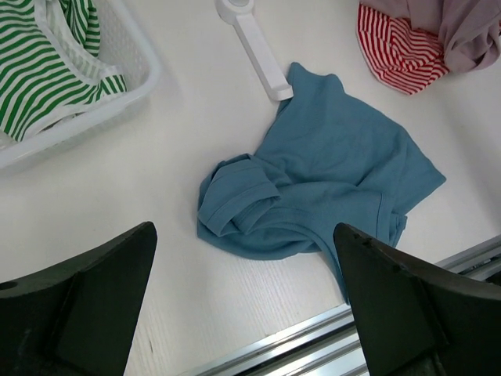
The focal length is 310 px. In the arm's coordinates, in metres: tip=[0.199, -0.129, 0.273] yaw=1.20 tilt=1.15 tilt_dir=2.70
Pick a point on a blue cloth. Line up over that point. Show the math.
Blue cloth: pixel (333, 164)
Spot straight below the gripper: (215, 259)
Offset right in the image ≈ 0.166 m
Offset up in the image ≈ 0.140 m
Image right, in the arm's axes = (cos(yaw), sin(yaw)) = (cos(1.20), sin(1.20)) = (0.362, 0.932)
Image up, in the arm's axes = (-sin(yaw), cos(yaw)) = (-0.932, 0.362)
Move = offset right · image right + offset up · image up = 0.166 · (0.362, 0.932) + 0.140 · (-0.932, 0.362) = (-0.070, 0.205) m
New position = tip + move = (0.199, -0.129) + (-0.070, 0.205) = (0.129, 0.076) m
Length of the move = √((-0.070)² + 0.205²) = 0.217 m
Lined up to begin with (within 0.02 m)? 0.217 ≥ 0.02, so no
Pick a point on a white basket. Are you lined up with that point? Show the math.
White basket: pixel (126, 47)
Spot straight below the gripper: (215, 259)
Offset right in the image ≈ -0.125 m
Offset up in the image ≈ 0.247 m
Image right, in the arm's axes = (cos(yaw), sin(yaw)) = (cos(1.20), sin(1.20)) = (0.362, 0.932)
Image up, in the arm's axes = (-sin(yaw), cos(yaw)) = (-0.932, 0.362)
Move = offset right · image right + offset up · image up = -0.125 · (0.362, 0.932) + 0.247 · (-0.932, 0.362) = (-0.275, -0.027) m
New position = tip + move = (0.199, -0.129) + (-0.275, -0.027) = (-0.076, -0.156) m
Length of the move = √((-0.275)² + (-0.027)²) = 0.276 m
Lined up (within 0.02 m)? 0.276 ≥ 0.02, so no
